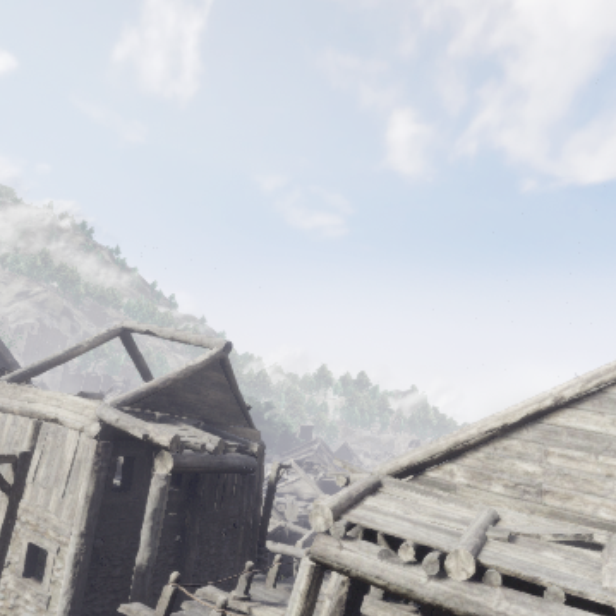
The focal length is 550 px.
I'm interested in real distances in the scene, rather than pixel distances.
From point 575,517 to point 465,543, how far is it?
2.68m

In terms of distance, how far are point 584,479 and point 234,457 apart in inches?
365

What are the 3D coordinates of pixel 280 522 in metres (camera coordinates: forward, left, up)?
(33.11, 1.76, -13.42)

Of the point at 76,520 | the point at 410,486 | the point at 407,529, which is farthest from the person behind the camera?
the point at 76,520

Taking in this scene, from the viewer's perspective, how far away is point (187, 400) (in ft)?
56.2

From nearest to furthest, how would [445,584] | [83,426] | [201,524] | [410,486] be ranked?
1. [445,584]
2. [410,486]
3. [83,426]
4. [201,524]

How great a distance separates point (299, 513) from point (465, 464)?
2783 centimetres

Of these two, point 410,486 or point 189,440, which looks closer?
point 410,486

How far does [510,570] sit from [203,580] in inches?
524

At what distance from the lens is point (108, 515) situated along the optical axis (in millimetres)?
13779

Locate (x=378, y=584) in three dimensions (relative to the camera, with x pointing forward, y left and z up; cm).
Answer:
(807, -104, -419)

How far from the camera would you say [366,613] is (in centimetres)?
986

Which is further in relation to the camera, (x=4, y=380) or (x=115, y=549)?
(x=4, y=380)

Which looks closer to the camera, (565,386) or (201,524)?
(565,386)

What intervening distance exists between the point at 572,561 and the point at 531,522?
135cm

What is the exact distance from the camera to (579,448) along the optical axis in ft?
31.7

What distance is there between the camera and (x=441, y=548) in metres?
7.96

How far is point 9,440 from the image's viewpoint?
14.6 metres

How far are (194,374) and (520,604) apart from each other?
477 inches

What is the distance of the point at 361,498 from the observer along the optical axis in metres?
9.68

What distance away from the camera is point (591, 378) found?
982 centimetres

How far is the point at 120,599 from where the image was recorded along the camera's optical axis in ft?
46.2

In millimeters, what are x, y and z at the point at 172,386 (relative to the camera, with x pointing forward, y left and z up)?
(16336, 4140, -2481)
